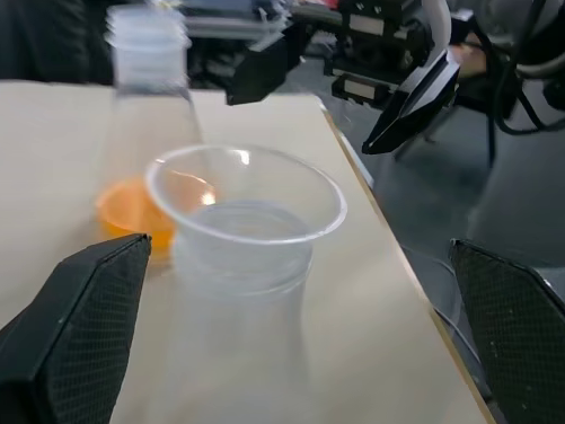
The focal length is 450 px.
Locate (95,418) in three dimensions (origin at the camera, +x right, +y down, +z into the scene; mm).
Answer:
(-29, 32, 67)

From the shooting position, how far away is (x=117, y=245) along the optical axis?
0.087 m

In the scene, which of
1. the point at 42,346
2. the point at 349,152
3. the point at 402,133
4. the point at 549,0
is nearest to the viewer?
the point at 42,346

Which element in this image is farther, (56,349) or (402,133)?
(402,133)

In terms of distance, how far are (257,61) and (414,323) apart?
185 millimetres

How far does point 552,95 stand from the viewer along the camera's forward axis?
1.123 ft

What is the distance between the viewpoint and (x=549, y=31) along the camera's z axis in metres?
0.288

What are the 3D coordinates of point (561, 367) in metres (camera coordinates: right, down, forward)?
(0.041, 0.023, 0.065)

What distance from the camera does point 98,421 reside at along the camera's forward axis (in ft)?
0.224

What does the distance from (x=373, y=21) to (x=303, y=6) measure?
3.7 cm

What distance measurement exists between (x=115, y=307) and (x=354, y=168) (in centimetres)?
41.6

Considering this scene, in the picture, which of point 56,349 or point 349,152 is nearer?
point 56,349

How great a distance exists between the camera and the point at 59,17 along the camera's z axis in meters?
0.805

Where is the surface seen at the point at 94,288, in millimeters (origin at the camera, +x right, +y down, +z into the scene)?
(-29, 12, 68)

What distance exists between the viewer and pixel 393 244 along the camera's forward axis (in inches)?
14.03

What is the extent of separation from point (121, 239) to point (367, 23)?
19.1 centimetres

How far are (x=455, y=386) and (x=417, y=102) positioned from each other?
15.7 centimetres

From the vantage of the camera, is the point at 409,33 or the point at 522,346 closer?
the point at 522,346

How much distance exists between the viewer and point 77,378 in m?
0.062

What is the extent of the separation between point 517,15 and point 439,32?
0.075m

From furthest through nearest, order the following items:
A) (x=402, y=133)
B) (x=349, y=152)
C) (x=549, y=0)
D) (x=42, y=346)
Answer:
(x=349, y=152) → (x=549, y=0) → (x=402, y=133) → (x=42, y=346)

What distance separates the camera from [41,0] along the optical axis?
796 millimetres

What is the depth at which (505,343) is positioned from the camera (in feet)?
0.257
